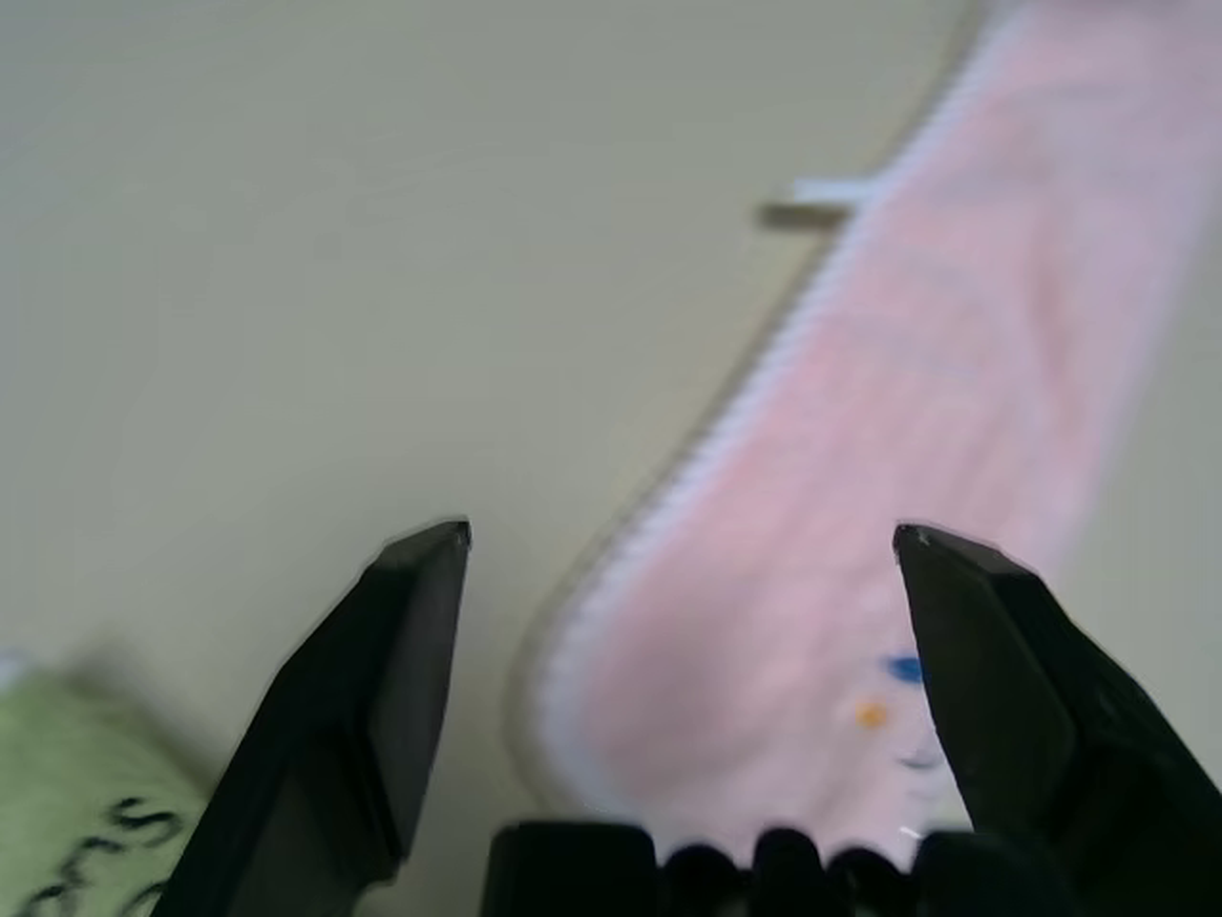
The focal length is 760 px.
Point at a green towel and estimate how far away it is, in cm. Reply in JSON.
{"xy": [100, 812], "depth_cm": 17.4}
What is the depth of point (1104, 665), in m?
0.079
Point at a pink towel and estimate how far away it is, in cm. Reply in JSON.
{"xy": [718, 692], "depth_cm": 22.3}
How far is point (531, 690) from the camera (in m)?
0.223
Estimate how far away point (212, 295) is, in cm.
28.5
